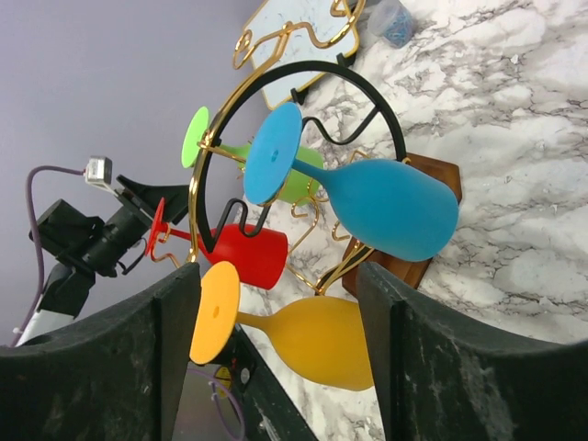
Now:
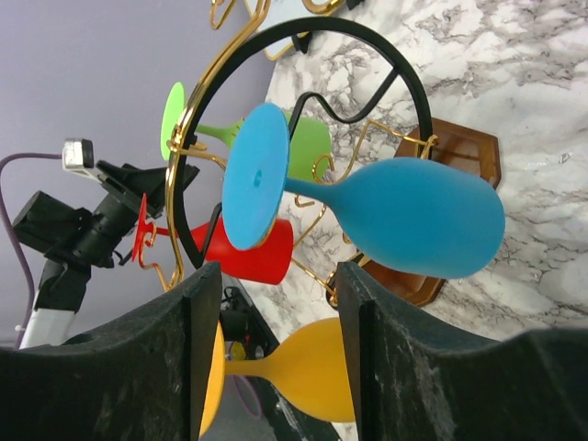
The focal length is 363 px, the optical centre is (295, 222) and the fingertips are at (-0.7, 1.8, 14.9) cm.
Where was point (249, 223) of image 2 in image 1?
[266, 184]
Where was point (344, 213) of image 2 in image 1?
[339, 195]
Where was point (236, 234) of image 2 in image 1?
[256, 192]
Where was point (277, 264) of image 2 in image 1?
[272, 267]
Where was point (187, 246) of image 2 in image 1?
[203, 232]
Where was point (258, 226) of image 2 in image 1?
[273, 185]
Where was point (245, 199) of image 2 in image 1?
[264, 170]
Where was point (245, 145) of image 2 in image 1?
[267, 134]
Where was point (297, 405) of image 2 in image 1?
[292, 361]
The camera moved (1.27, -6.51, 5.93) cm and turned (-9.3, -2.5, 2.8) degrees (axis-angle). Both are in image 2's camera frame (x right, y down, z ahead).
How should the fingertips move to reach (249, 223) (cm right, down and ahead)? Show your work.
In image 1: (266, 184)
Lens distortion: small
Without the rotation = (266, 184) rotated by (9.3, 2.5, -2.8) degrees = (278, 124)
Shift in y = 124 - 223 = -99 px
Pixels from centre = 124 - 222 = -98 px
Depth = (focal length * move down - pixels from centre * move ahead) / shift = (363 * (-6.51) - (-98) * 5.93) / (-99) = (-2363.13 - (-581.14)) / (-99) = -1781.99 / (-99) = 18.0 cm
Right of the camera = (x - centre x) * depth / focal length = (249 - 295) * 18.0 / 363 = -2.3 cm
Down from the camera = (y - centre y) * depth / focal length = (223 - 222) * 18.0 / 363 = 0.0 cm
From the fingertips = (right, down, depth) - fingertips = (-2.3, 0.0, 18.0) - (-0.7, 1.8, 14.9) = (-1.6, -1.8, 3.1) cm
Between the fingers? no
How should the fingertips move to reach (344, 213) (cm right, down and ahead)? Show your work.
In image 1: (339, 195)
Lens distortion: small
Without the rotation = (339, 195) rotated by (9.3, 2.5, -2.8) degrees = (354, 132)
Shift in y = 132 - 213 = -81 px
Pixels from centre = 132 - 222 = -90 px
Depth = (focal length * move down - pixels from centre * move ahead) / shift = (363 * (-6.51) - (-90) * 5.93) / (-81) = (-2363.13 - (-533.7)) / (-81) = -1829.43 / (-81) = 22.6 cm
Right of the camera = (x - centre x) * depth / focal length = (344 - 295) * 22.6 / 363 = 3.1 cm
Down from the camera = (y - centre y) * depth / focal length = (213 - 222) * 22.6 / 363 = -0.6 cm
From the fingertips = (right, down, depth) - fingertips = (3.1, -0.6, 22.6) - (-0.7, 1.8, 14.9) = (3.8, -2.4, 7.7) cm
Between the fingers? no
